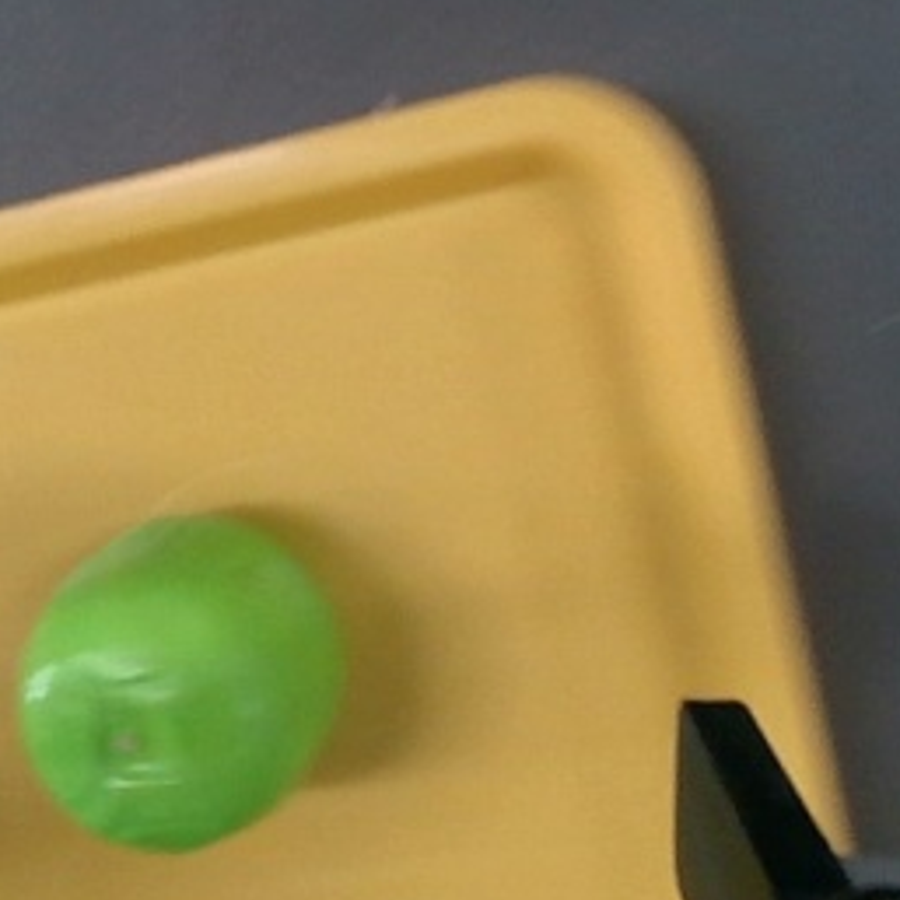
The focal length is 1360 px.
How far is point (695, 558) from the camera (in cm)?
32.5
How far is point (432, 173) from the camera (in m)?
0.321
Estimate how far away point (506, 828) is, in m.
0.352
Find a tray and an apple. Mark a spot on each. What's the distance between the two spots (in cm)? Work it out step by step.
Tray: at (264, 306), depth: about 34.9 cm
Apple: at (187, 684), depth: about 29.0 cm
Offset across the image: about 8.1 cm
Depth offset = 34.9 - 29.0 = 5.9 cm
Total distance = sqrt(offset across the image^2 + depth offset^2) = sqrt(8.1^2 + 5.9^2) = 10.0 cm
